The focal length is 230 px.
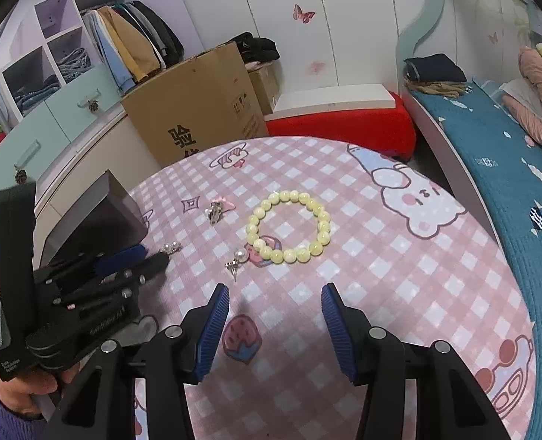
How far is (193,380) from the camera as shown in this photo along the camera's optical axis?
0.060 meters

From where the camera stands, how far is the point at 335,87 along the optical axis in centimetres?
116.9

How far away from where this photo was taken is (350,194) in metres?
0.182

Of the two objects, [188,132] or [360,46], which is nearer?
[188,132]

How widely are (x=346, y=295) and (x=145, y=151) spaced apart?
1060 millimetres

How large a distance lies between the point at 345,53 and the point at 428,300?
140.3 cm

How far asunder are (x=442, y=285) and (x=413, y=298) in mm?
23

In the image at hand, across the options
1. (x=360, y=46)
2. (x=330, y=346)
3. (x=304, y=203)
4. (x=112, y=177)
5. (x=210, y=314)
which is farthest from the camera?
(x=360, y=46)

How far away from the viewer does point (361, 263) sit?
0.463ft

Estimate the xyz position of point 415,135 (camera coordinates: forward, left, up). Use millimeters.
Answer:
(980, -756, 457)

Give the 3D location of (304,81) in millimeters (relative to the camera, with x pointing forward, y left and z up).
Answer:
(1219, -199, 853)

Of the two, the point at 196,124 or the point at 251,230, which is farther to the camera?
the point at 196,124

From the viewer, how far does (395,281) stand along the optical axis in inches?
4.91

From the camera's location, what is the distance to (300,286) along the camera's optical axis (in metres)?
0.144

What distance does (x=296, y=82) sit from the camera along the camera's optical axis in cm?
123.2

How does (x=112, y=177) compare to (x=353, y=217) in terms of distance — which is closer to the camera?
(x=353, y=217)

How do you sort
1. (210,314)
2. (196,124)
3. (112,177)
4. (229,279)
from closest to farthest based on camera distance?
1. (210,314)
2. (229,279)
3. (112,177)
4. (196,124)

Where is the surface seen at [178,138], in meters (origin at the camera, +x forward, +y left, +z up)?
(0.845, 0.375, 0.334)

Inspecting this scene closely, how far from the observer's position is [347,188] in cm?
18.8

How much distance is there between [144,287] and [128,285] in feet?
0.185

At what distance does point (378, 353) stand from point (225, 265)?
127 millimetres

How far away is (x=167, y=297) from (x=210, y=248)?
0.057m

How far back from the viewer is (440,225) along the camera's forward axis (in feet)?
0.449
